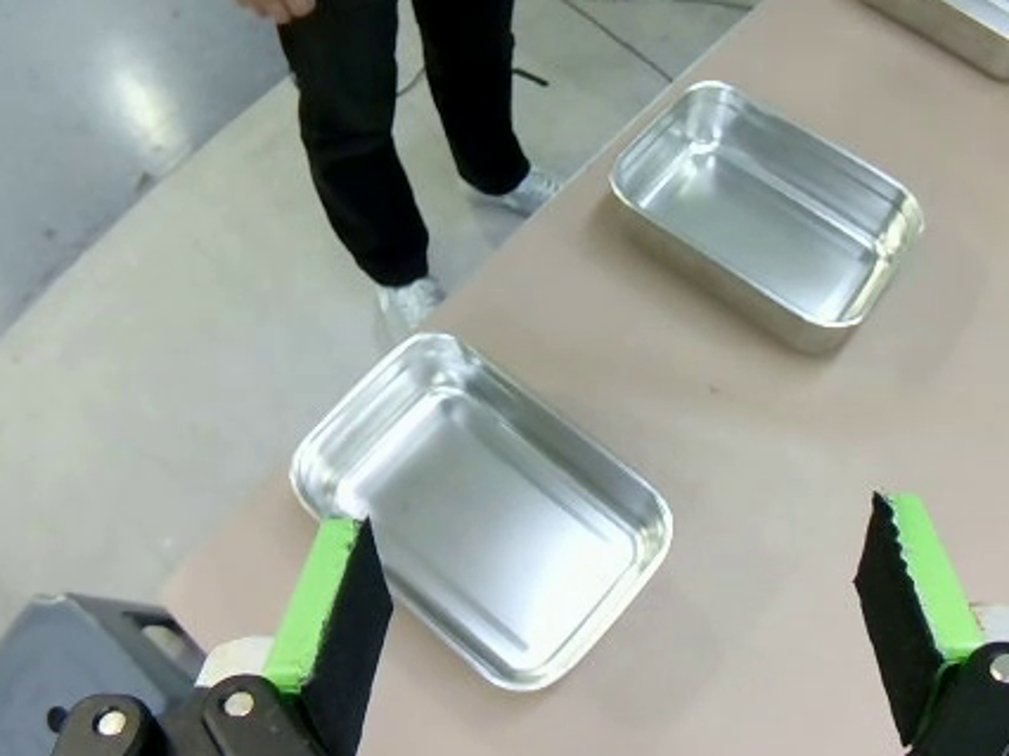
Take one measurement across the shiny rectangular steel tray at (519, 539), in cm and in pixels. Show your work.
Physical size ≈ 18.8 cm
Edges: (353, 388), (612, 621)
Apparent size = √((612 − 353)² + (621 − 388)²) = 348 px
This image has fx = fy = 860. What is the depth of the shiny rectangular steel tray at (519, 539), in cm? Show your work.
Distance from the camera = focal length × physical size / apparent size = 860 × 18.8 / 348 = 46.5 cm
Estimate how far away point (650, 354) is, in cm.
53.2
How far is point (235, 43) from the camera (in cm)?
198.3
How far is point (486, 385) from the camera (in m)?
0.479
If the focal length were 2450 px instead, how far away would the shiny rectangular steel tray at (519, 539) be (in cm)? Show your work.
Distance from the camera = focal length × physical size / apparent size = 2450 × 18.8 / 348 = 132.4 cm
